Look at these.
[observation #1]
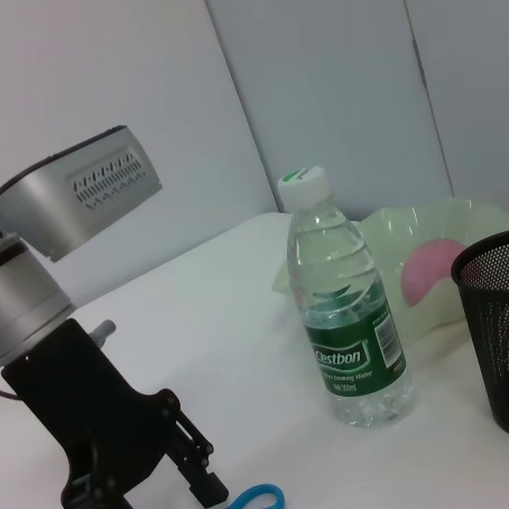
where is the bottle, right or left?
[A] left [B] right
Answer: [B]
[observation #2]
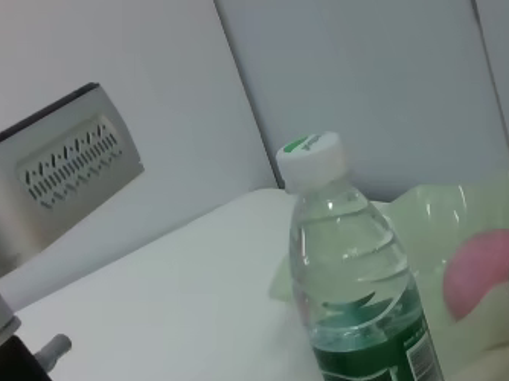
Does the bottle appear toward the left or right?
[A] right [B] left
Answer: [A]
